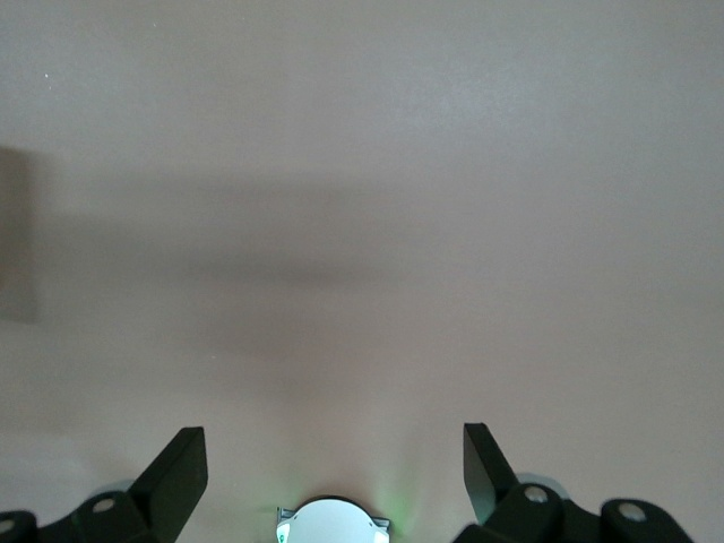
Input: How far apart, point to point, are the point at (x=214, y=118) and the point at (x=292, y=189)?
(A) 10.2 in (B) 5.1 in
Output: (B)
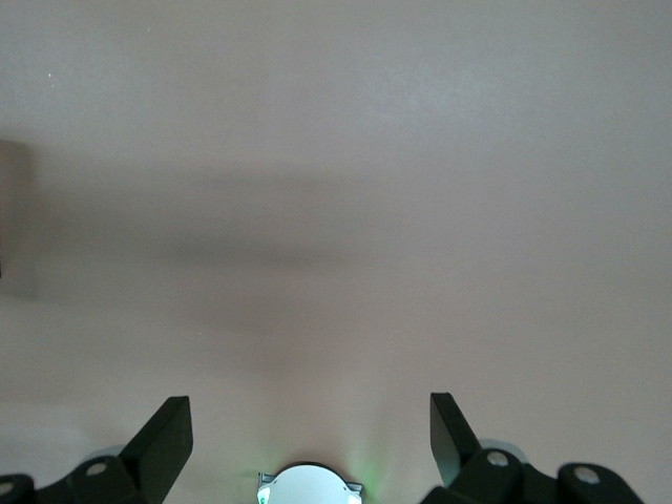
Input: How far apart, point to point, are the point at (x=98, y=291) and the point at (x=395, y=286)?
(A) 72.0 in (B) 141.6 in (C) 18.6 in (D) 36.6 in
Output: (C)
